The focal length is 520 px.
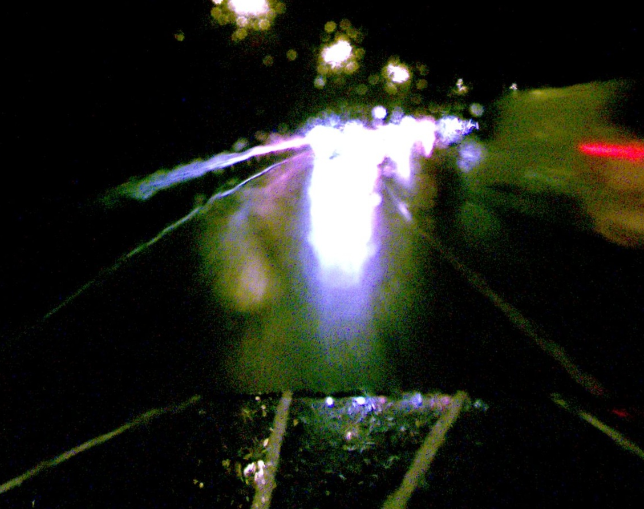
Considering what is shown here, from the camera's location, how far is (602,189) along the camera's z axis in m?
5.04

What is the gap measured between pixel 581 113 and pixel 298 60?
40.6 metres

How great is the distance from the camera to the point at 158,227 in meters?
8.64

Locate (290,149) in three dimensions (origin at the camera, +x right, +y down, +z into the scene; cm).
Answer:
(-177, -576, 2876)

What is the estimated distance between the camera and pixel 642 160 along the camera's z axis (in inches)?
175

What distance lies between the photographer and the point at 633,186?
15.0 ft

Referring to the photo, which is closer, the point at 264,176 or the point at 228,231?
the point at 228,231

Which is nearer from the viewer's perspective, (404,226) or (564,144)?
(564,144)

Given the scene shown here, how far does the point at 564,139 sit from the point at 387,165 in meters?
14.2

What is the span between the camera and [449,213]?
32.4ft

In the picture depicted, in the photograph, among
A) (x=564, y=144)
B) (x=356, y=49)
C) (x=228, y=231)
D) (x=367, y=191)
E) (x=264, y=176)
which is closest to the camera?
(x=356, y=49)

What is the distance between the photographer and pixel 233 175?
1710cm

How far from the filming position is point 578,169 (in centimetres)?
541

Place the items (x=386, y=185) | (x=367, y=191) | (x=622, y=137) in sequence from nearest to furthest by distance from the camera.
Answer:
(x=622, y=137) < (x=367, y=191) < (x=386, y=185)

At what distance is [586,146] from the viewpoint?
5252 millimetres

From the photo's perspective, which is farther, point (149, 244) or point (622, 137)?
point (149, 244)

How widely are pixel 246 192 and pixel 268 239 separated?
5575 mm

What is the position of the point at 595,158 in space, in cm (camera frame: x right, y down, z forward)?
(263, -92, 510)

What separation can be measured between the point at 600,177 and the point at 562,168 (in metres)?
0.64

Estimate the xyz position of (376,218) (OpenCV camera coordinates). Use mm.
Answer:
(966, -643, 9471)

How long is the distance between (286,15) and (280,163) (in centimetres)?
617

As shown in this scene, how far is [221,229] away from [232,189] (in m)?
5.21

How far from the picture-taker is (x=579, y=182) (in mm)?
5333
